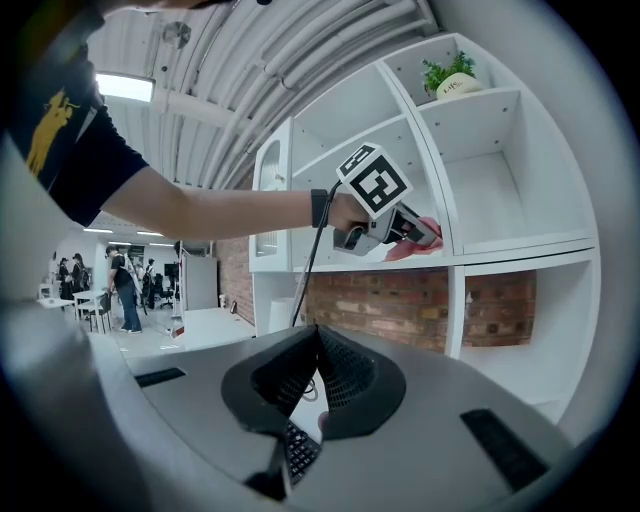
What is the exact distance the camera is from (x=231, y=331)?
1.123 meters

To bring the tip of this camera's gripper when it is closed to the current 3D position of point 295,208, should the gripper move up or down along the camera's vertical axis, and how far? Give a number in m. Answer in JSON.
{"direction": "up", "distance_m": 0.121}

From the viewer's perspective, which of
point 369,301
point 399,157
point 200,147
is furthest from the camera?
point 200,147

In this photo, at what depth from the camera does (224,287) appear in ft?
6.667

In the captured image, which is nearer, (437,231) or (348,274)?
(437,231)

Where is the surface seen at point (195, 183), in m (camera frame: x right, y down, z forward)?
(-2.431, -1.358, 2.317)

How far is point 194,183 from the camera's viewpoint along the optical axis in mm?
2303

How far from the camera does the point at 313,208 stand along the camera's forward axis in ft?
0.751

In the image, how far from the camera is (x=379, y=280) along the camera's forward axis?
57.4 cm

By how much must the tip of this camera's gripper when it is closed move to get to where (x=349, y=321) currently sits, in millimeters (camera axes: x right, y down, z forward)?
(142, 262, 546)

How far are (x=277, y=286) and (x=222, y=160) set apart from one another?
218.4 centimetres

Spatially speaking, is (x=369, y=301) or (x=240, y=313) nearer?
(x=369, y=301)

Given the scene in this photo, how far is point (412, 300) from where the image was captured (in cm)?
48.4

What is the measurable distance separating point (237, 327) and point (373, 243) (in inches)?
58.65

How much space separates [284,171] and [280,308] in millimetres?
528

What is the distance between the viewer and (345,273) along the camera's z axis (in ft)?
2.232

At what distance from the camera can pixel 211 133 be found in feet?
4.493

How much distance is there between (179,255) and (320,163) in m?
2.965

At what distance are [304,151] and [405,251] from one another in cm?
56.0

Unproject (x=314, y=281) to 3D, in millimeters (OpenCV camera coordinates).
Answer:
(-29, 155, 810)

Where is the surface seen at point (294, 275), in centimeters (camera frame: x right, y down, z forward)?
(-13.9, 12.4, 81.6)

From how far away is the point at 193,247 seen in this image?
252.8 cm

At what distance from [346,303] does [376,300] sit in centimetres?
14.8

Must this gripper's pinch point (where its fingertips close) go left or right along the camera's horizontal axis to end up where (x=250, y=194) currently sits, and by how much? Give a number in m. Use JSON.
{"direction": "left", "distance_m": 0.100}

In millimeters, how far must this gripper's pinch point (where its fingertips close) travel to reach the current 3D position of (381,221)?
155

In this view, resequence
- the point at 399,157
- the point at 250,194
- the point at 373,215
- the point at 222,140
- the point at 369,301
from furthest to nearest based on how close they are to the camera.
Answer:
1. the point at 222,140
2. the point at 369,301
3. the point at 399,157
4. the point at 250,194
5. the point at 373,215

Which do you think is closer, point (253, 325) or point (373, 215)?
point (373, 215)
